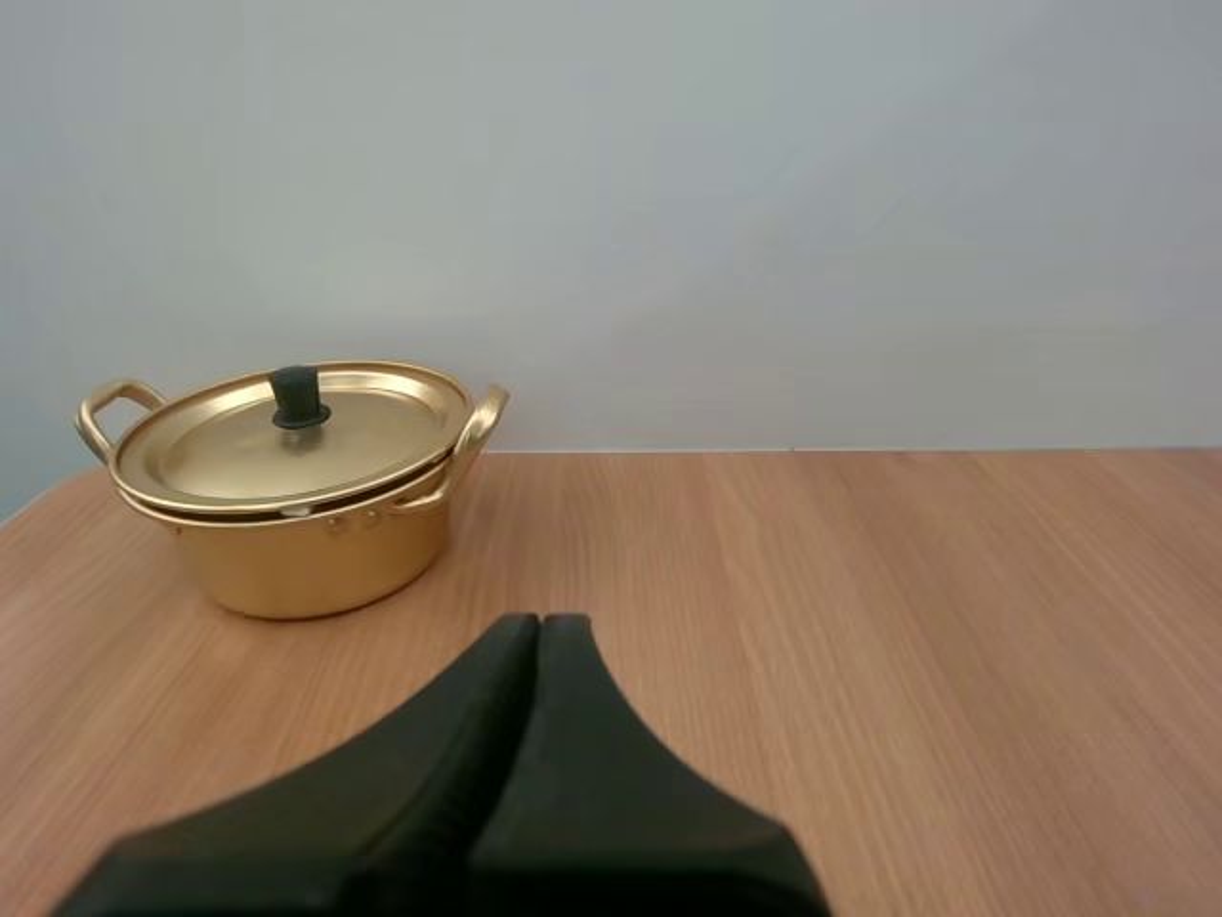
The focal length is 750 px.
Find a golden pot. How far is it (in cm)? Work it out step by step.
Pixel: (316, 562)
Edges: (289, 368), (310, 617)
Size in pixels = sqrt((310 - 289)^2 + (617 - 368)^2) = 250 px
Real size: about 11.9 cm
Distance from the camera = focal length * real size / size in pixels = 750 * 11.9 / 250 = 35.7 cm
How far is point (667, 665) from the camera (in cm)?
32.4
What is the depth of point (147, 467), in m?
0.34
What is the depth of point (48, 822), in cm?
25.9
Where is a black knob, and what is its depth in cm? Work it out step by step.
Pixel: (296, 400)
Edges: (296, 365), (302, 428)
Size in pixels = sqrt((302 - 296)^2 + (428 - 365)^2) = 63 px
Real size: about 3.1 cm
Distance from the camera = focal length * real size / size in pixels = 750 * 3.1 / 63 = 36.9 cm
